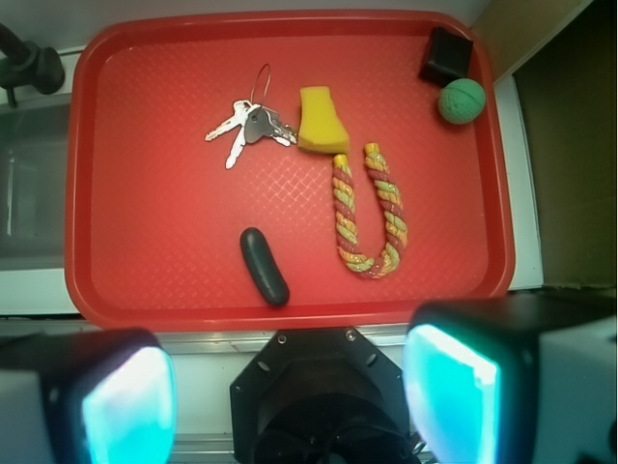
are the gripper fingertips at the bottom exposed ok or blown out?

They're glowing bright cyan and look blown out in places.

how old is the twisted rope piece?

Can't tell its age from a photo.

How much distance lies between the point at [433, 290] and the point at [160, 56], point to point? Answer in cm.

36.1

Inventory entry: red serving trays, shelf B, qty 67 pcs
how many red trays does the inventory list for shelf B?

67 pcs

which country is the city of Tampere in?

Tampere is in Finland.

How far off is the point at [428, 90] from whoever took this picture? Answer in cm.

32.1

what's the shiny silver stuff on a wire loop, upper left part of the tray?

It's a bunch of keys on a ring.

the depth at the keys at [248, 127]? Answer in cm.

31.0

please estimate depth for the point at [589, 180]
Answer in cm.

25.8

